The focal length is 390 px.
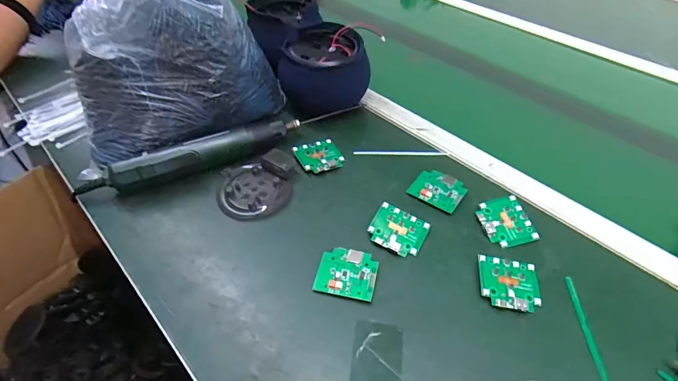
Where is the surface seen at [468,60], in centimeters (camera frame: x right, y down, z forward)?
(25.2, -25.3, 76.7)

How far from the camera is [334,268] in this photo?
40.5 cm

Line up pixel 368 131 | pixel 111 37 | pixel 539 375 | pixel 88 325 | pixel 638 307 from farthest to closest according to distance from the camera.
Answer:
pixel 88 325, pixel 368 131, pixel 111 37, pixel 638 307, pixel 539 375

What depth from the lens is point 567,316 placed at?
377mm

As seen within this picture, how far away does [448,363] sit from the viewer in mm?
350

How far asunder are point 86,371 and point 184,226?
564 millimetres

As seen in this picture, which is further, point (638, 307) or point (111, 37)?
point (111, 37)

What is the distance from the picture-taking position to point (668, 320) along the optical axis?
0.374 metres

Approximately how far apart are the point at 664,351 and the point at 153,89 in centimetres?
59.9

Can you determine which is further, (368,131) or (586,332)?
(368,131)

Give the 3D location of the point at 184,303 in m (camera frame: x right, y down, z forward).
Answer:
(-0.155, 0.114, 0.395)

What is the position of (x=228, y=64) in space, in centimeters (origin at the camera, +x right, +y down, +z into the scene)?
(-13.6, -15.7, 48.8)

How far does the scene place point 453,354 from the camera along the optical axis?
0.356 metres

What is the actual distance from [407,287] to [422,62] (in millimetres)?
547

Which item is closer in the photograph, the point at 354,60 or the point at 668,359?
the point at 668,359

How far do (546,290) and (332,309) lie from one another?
0.216 meters

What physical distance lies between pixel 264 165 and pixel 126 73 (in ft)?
0.665

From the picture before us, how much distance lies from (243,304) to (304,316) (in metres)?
0.063

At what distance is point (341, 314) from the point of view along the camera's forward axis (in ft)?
1.233

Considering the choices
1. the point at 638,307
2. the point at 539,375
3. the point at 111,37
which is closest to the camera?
the point at 539,375

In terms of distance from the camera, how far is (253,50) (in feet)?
1.770

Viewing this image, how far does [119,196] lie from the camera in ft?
1.584

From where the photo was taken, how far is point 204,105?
20.04 inches
